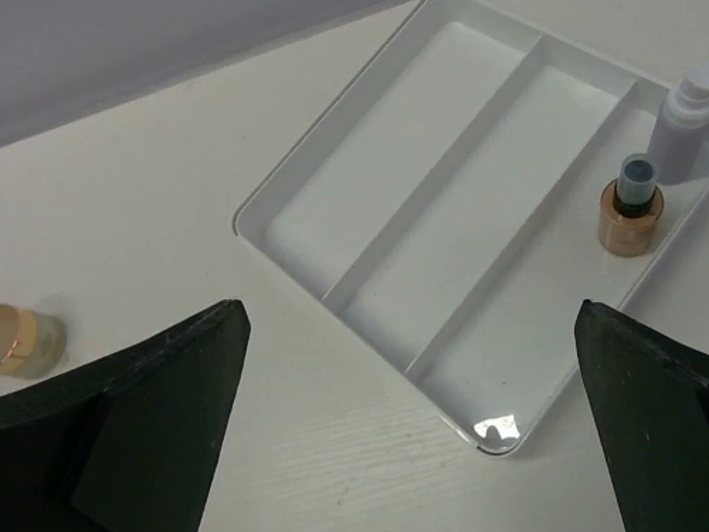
To grasp the tan round bottle at pixel x=631, y=204, what opening width is needed? Roughly is fine. Answer: ~4 cm
How far away does the tan round bottle at pixel x=631, y=204 sit from the point where this was shot? Roughly is fine. Answer: ~32 cm
Using depth, how far is the tan round bottle at pixel x=631, y=204 from the white tray at pixel x=433, y=207? Roughly is fine. Answer: ~15 cm
